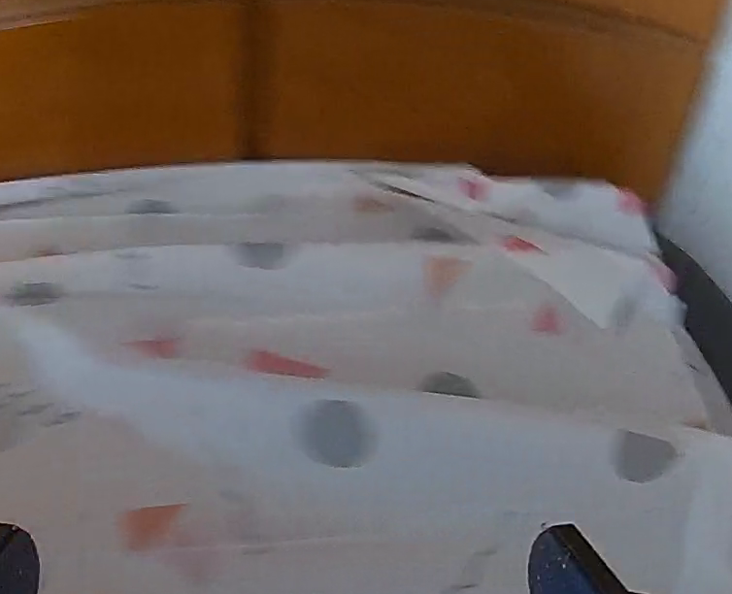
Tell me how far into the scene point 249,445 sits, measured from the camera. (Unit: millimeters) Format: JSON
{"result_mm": 256}

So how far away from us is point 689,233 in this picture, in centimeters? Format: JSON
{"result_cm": 50.6}

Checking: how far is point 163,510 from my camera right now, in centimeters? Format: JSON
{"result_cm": 23.7}

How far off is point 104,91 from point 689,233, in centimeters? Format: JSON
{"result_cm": 50.8}

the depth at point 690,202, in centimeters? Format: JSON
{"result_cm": 50.2}

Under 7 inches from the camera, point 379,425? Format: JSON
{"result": false}

